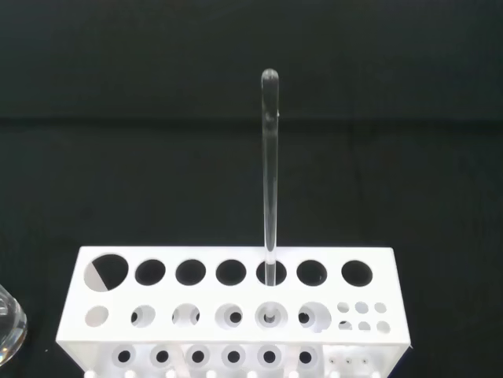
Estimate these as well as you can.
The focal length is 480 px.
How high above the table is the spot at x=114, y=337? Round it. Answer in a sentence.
Measured up from the table, the spot at x=114, y=337 is at 9 cm.
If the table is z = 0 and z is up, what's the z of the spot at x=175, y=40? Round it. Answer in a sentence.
Relative to the table, the height of the spot at x=175, y=40 is 0 cm.
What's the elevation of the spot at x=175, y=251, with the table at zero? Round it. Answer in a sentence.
The spot at x=175, y=251 is 8 cm above the table.
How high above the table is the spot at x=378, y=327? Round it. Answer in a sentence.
Relative to the table, the height of the spot at x=378, y=327 is 9 cm.
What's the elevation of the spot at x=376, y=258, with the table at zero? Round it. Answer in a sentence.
Relative to the table, the height of the spot at x=376, y=258 is 9 cm.
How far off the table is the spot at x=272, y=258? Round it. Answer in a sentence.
Measured up from the table, the spot at x=272, y=258 is at 9 cm.
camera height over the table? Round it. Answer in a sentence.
The lens's height over the table is 39 cm.
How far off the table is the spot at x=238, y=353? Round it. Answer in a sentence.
Measured up from the table, the spot at x=238, y=353 is at 0 cm.
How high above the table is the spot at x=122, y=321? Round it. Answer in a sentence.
The spot at x=122, y=321 is 9 cm above the table.
